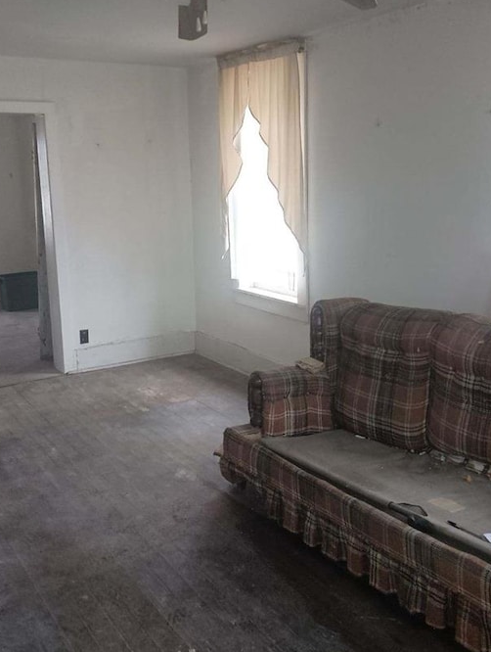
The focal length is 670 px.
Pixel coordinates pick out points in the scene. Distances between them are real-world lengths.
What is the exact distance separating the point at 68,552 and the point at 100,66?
12.3 ft

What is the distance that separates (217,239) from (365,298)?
5.81ft

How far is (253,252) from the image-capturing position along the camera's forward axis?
16.8 ft

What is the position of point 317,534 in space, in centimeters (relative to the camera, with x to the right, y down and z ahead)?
(29, 83, 272)

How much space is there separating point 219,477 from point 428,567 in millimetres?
1495

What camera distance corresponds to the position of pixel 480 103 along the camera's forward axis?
3236mm

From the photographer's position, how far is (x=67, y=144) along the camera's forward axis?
5102mm

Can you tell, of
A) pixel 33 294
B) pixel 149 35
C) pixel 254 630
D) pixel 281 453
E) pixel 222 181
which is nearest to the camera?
pixel 254 630

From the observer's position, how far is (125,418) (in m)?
4.42

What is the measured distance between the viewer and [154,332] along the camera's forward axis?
5811 mm

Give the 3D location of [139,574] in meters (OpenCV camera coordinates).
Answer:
(-0.42, 0.98, 2.69)

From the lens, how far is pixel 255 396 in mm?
3097

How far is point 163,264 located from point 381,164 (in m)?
2.48

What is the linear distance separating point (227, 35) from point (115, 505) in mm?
2867

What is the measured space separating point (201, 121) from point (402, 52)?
7.22 ft

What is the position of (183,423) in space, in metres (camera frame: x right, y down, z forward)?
(-0.40, 0.62, 4.30)

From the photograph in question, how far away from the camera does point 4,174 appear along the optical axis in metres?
8.43

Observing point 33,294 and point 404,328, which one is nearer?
point 404,328

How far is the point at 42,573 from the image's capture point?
2713 millimetres

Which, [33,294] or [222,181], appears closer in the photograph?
[222,181]

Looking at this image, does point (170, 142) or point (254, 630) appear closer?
point (254, 630)

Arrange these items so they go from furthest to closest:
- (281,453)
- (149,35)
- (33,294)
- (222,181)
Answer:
1. (33,294)
2. (222,181)
3. (149,35)
4. (281,453)

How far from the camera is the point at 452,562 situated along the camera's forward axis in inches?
83.3
